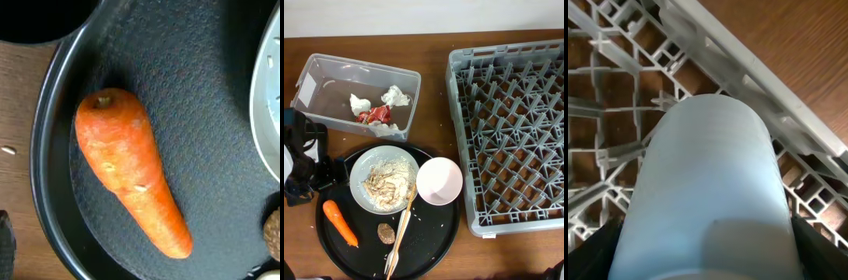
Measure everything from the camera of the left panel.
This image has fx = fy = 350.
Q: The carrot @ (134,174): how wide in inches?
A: 1.1 inches
